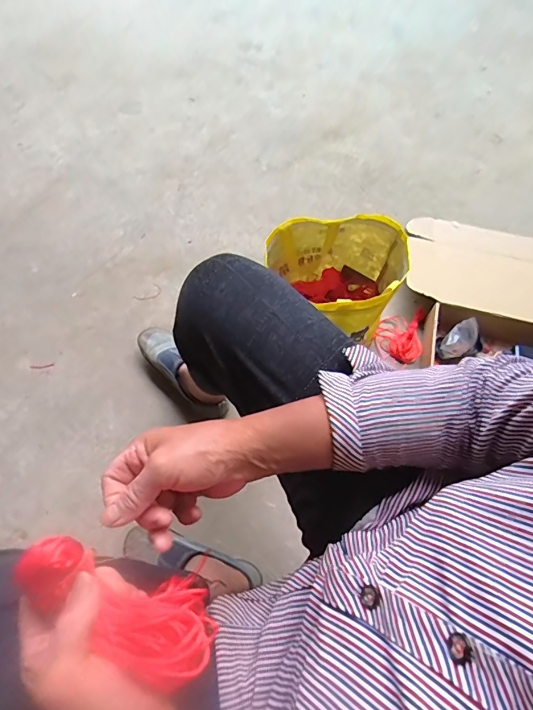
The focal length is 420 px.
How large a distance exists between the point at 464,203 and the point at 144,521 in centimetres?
109.4

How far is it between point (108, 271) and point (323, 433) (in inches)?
32.26

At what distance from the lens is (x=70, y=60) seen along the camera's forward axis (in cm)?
129.6

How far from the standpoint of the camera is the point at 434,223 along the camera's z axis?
3.359 feet

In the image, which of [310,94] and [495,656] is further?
[310,94]

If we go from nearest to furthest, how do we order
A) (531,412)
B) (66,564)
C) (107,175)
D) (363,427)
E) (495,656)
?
1. (495,656)
2. (66,564)
3. (531,412)
4. (363,427)
5. (107,175)

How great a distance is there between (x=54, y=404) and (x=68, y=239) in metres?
0.42

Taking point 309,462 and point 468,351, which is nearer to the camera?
point 309,462

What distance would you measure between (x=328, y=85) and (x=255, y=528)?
1.18m

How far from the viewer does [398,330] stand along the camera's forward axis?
93.6 centimetres

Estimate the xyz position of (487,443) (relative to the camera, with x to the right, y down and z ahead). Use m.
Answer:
(0.179, 0.072, 0.345)

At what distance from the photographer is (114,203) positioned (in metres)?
1.06

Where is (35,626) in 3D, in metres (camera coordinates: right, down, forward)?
(-0.155, 0.182, 0.284)

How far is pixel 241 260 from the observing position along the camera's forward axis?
45.0cm

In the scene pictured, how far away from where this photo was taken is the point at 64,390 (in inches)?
34.28

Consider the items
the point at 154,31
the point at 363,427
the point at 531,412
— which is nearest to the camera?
the point at 531,412

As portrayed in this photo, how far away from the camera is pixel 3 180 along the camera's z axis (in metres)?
1.09

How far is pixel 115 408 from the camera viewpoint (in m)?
0.87

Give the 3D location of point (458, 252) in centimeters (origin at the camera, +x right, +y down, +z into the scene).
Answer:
(46.2, -24.7, 102.1)

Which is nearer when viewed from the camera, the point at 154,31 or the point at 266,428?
the point at 266,428

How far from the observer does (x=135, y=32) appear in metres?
1.38

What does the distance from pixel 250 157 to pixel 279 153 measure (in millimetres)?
83

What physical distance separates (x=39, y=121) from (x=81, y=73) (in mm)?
219
